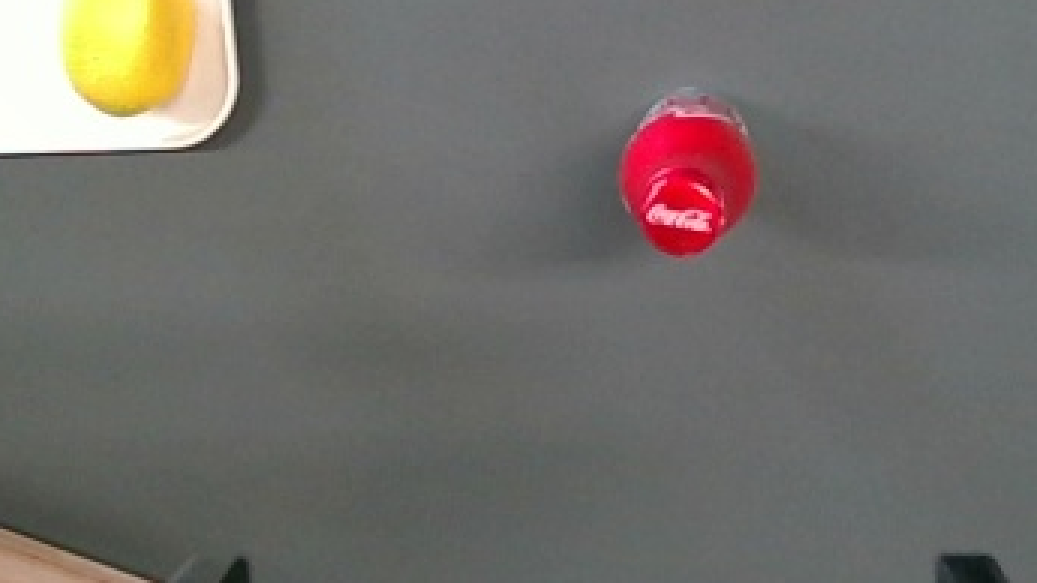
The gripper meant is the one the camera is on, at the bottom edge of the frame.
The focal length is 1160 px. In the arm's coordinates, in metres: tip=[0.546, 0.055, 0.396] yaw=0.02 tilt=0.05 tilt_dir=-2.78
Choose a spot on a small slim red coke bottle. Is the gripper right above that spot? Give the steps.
Small slim red coke bottle: at (689, 154)
Going straight down, the gripper lands at: (660, 232)
Gap right in the image ≈ 0.009 m
Gap up in the image ≈ 0.024 m
Image right, in the arm's axes = (cos(yaw), sin(yaw)) = (cos(0.02), sin(0.02)) = (1.000, 0.020)
Image up, in the arm's axes = (-sin(yaw), cos(yaw)) = (-0.020, 1.000)
Move = gap right × image right + gap up × image up = 0.009 × (1.000, 0.020) + 0.024 × (-0.020, 1.000) = (0.009, 0.024) m
Target = tip + move = (0.546, 0.055) + (0.009, 0.024) = (0.555, 0.079) m
Length of the move = √(0.009² + 0.024²) = 0.026 m
Lined up (within 0.02 m)? 0.026 ≥ 0.02, so no
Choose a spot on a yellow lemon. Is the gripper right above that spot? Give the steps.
Yellow lemon: at (130, 4)
Going straight down, the gripper lands at: (660, 232)
Gap right in the image ≈ -0.234 m
Gap up in the image ≈ 0.082 m
Image right, in the arm's axes = (cos(yaw), sin(yaw)) = (cos(0.02), sin(0.02)) = (1.000, 0.020)
Image up, in the arm's axes = (-sin(yaw), cos(yaw)) = (-0.020, 1.000)
Move = gap right × image right + gap up × image up = -0.234 × (1.000, 0.020) + 0.082 × (-0.020, 1.000) = (-0.236, 0.077) m
Target = tip + move = (0.546, 0.055) + (-0.236, 0.077) = (0.310, 0.132) m
Length of the move = √((-0.236)² + 0.077²) = 0.248 m
Lined up (within 0.02 m)? 0.248 ≥ 0.02, so no
